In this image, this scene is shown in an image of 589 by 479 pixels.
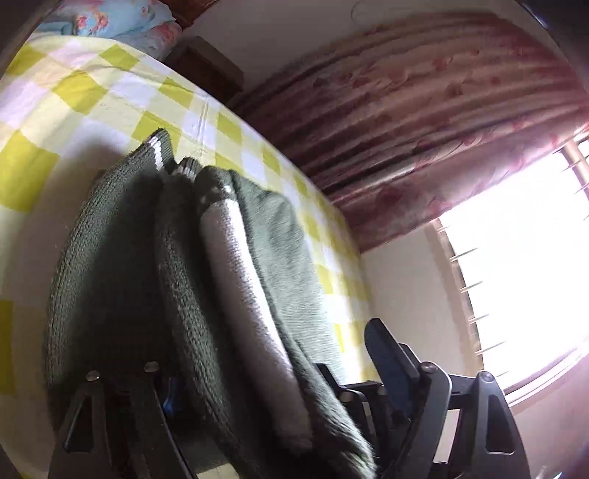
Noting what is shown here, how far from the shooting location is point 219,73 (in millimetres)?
934

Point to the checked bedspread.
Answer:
(92, 96)

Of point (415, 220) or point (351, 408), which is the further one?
point (415, 220)

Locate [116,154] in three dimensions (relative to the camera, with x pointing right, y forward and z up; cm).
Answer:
(-15.4, 14.1, 9.1)

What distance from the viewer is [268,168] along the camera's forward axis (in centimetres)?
39.2

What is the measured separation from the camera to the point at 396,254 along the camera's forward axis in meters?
0.69

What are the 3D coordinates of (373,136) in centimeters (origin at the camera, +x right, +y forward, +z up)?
(30.7, 70.5, 44.4)

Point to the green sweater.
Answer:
(147, 276)

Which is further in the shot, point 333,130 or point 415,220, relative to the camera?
point 333,130

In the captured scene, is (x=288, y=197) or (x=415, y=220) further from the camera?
(x=415, y=220)

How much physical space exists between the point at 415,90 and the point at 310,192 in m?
0.70

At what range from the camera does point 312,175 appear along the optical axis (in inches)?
31.97

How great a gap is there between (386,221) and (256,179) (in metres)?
0.54

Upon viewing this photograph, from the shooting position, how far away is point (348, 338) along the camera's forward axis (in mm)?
428

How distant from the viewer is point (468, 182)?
1.788ft

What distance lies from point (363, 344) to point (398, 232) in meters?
0.40

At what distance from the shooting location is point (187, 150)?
0.23 meters

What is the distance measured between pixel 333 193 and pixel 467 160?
508 mm

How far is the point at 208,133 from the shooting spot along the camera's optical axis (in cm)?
26.9
